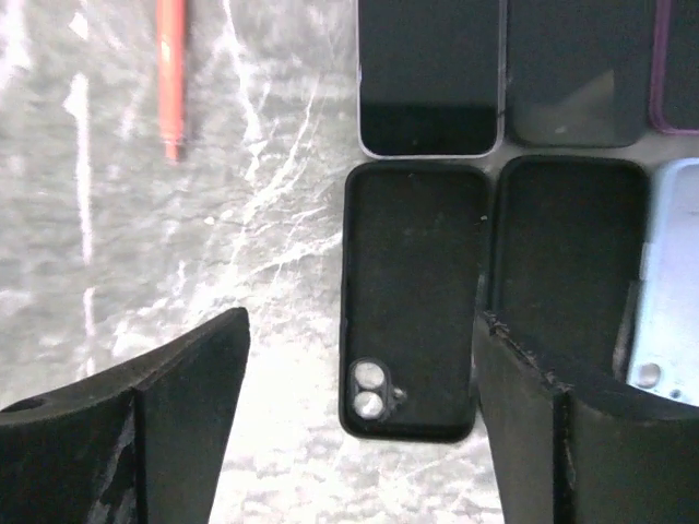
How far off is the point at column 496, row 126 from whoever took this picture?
22.9 cm.
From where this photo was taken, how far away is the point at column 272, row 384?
27.5 cm.
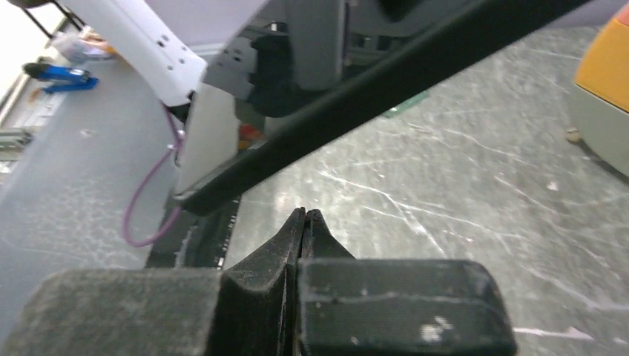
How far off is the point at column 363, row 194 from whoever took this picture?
46.3 cm.
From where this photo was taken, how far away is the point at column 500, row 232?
40.1 cm.
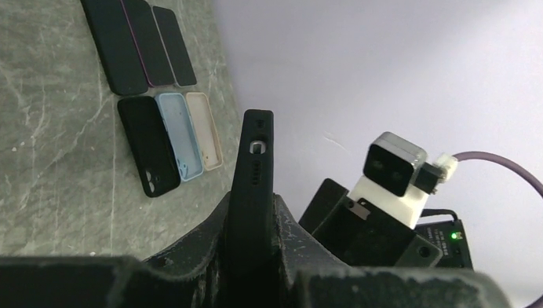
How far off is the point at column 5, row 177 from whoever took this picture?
33.1 cm.
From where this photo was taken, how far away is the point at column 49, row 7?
41.2 cm.
